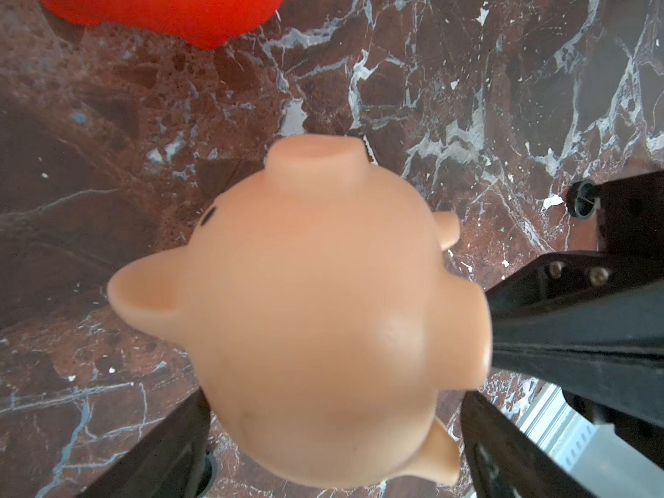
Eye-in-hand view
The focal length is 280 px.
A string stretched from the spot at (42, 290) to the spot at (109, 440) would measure 8 centimeters.
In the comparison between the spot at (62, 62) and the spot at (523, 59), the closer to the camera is the spot at (62, 62).
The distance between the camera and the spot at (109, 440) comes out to 14 centimeters.
